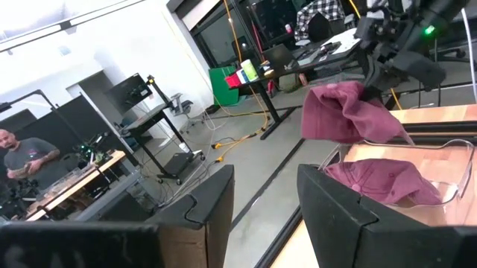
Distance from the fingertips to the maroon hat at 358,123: 0.356 m.
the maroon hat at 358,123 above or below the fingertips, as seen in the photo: Above.
